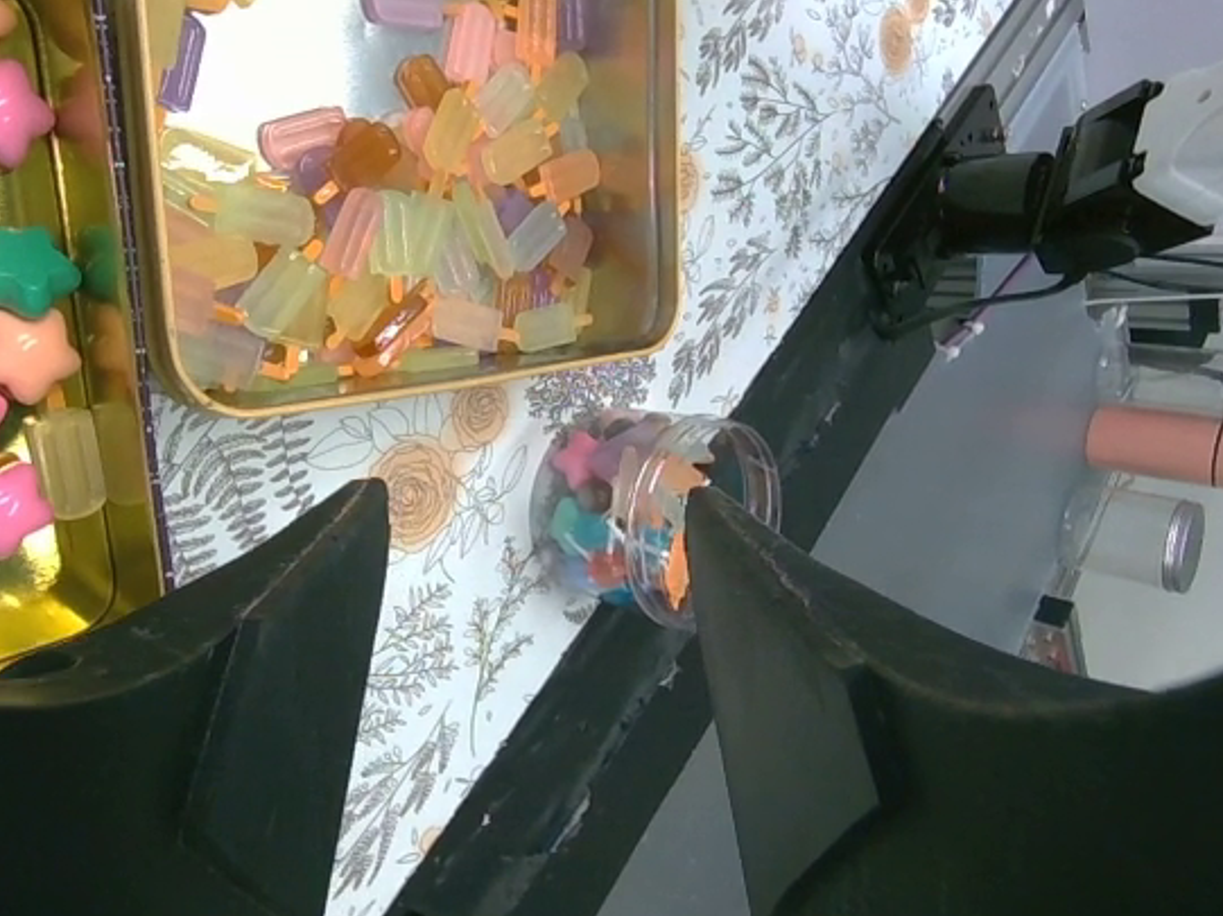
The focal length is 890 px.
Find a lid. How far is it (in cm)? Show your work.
Position in the image: (1185, 525)
Endpoints: (1174, 592), (1191, 503)
Size in the image = √((1191 − 1174)² + (592 − 503)²) = 91 px
Physical size ≈ 8.3 cm
Distance from the camera = focal length × physical size / size in the image = 890 × 8.3 / 91 = 81.2 cm
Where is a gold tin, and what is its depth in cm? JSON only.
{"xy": [87, 571], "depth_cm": 23.8}
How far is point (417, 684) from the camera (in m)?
0.33
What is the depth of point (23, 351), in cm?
21.0
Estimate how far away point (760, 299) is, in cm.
45.2
